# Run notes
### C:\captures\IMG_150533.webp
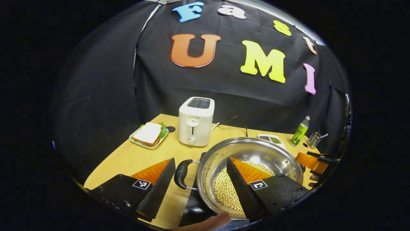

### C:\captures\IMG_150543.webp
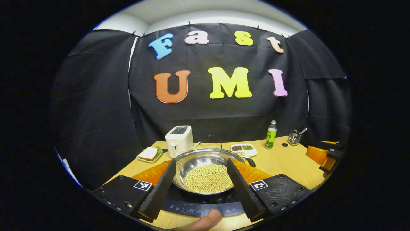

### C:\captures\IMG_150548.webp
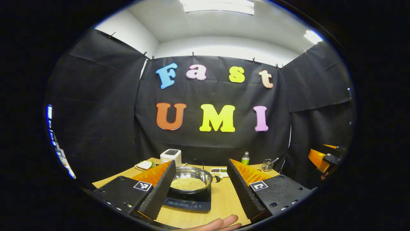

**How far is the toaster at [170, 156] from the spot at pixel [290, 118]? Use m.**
approximately 1.288 m

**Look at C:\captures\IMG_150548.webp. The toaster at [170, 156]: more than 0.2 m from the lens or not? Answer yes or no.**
yes

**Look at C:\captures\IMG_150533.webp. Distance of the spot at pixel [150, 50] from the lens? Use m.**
approximately 0.464 m

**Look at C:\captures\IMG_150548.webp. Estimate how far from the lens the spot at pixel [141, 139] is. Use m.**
approximately 0.899 m

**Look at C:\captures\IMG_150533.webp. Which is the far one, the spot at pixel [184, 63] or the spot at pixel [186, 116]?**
the spot at pixel [184, 63]

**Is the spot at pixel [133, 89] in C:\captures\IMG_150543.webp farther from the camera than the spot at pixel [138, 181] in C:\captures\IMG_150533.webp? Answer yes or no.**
yes

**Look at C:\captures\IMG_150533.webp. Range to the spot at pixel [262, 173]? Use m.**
approximately 0.088 m

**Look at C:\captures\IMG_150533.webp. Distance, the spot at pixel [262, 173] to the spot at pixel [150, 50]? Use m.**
approximately 0.799 m

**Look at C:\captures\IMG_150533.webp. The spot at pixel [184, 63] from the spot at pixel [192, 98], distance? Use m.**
approximately 0.275 m

